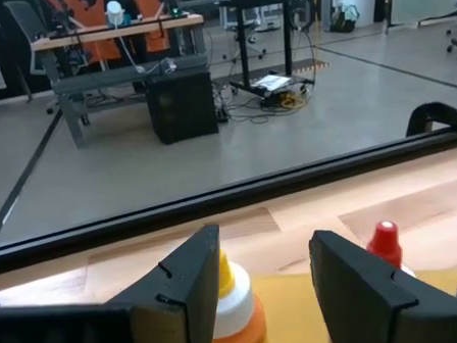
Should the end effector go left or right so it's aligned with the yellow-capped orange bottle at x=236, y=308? left
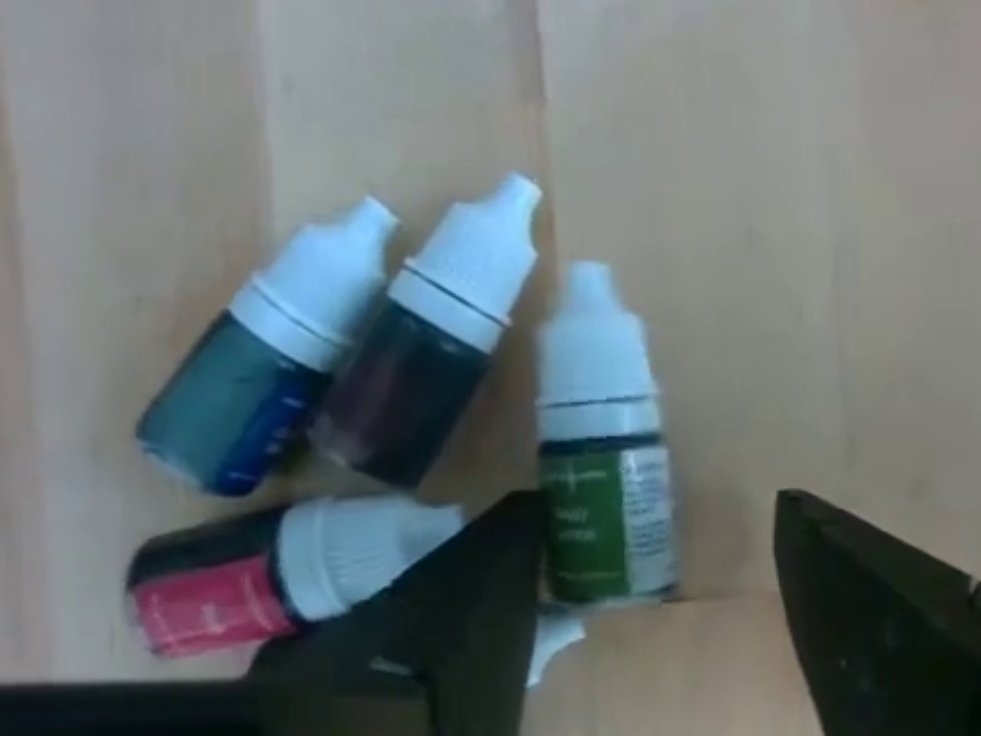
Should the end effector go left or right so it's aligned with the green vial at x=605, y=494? left
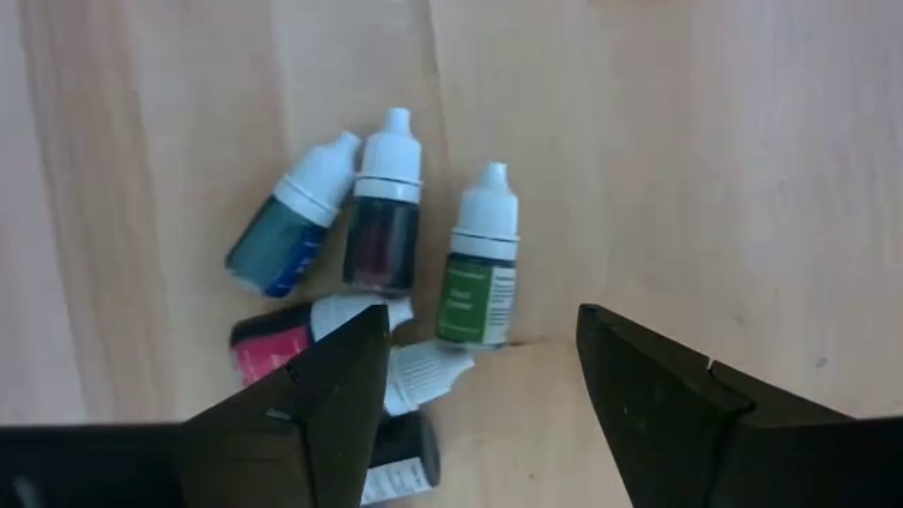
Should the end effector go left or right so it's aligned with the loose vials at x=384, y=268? left
